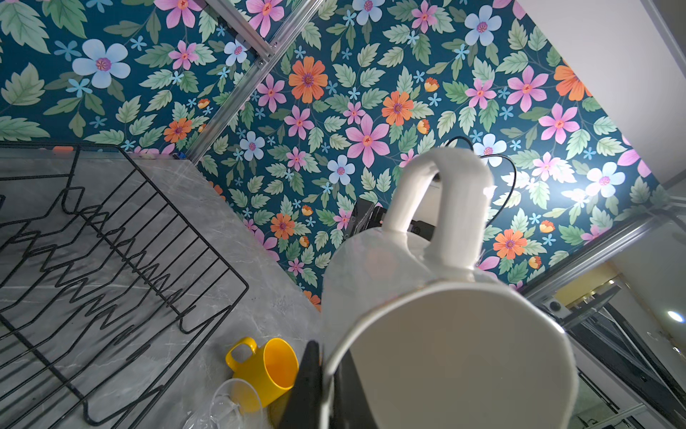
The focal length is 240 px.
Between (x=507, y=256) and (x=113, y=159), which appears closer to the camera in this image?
(x=113, y=159)

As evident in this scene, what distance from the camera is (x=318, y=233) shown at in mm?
813

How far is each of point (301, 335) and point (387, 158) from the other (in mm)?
534

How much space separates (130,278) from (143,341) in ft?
0.347

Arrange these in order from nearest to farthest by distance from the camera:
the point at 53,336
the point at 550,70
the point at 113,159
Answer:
the point at 53,336 → the point at 113,159 → the point at 550,70

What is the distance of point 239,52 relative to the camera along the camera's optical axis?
636 millimetres

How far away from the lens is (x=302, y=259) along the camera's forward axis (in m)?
0.843

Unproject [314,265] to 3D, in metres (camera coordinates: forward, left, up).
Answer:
(0.840, 0.051, -0.158)

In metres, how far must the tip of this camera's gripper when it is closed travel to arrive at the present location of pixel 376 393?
0.037

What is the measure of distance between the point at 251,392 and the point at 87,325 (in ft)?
0.798

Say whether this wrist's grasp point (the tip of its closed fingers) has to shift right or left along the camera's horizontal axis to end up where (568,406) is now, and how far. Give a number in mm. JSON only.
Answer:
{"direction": "right", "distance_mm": 77}

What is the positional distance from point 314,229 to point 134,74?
56.5 cm

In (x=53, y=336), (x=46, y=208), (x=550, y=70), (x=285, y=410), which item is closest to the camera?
(x=285, y=410)

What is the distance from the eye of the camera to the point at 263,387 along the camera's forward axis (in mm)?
383

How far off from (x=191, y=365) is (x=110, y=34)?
53.7 cm

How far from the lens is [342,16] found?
0.669 m

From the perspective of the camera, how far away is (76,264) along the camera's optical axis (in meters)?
0.361

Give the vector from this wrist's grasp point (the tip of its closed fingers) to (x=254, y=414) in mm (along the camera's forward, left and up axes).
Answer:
(270, 112, -230)

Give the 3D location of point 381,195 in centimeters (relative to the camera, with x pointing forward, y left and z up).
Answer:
(74.9, -16.1, 6.3)

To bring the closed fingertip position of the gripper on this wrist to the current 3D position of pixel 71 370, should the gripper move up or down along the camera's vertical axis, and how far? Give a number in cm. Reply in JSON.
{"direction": "down", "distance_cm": 12.5}

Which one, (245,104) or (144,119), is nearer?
(144,119)

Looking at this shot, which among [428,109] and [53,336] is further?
[428,109]

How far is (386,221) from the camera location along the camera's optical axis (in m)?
0.118

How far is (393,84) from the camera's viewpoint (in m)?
0.680

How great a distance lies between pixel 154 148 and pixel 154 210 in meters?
0.233

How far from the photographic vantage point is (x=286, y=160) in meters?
0.778

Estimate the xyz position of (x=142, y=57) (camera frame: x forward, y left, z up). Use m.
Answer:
(0.466, 0.364, 0.292)
